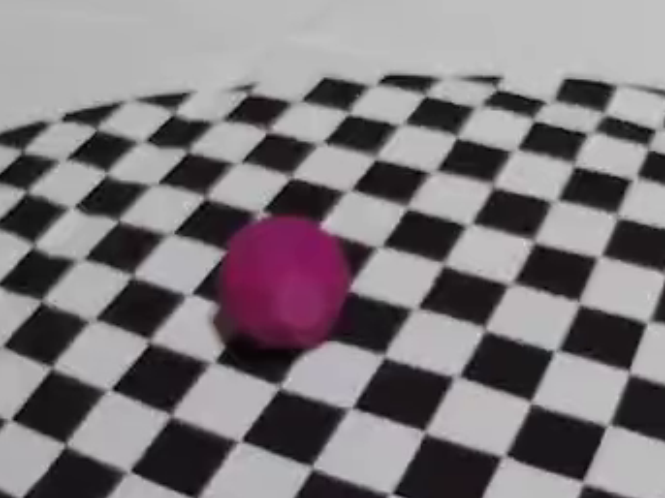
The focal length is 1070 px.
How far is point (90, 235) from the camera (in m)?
0.315
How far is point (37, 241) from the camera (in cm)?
31.5
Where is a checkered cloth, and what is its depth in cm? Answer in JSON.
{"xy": [644, 322], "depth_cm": 28.3}
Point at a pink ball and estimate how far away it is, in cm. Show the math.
Pixel: (285, 274)
Endpoints: (284, 217), (284, 347)
Apparent span = 347 - 217 = 130 px
Physical span ~ 3.3 cm
Distance from the camera = focal length * physical span / apparent span = 1070 * 3.3 / 130 = 27.2 cm
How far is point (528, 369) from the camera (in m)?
0.273
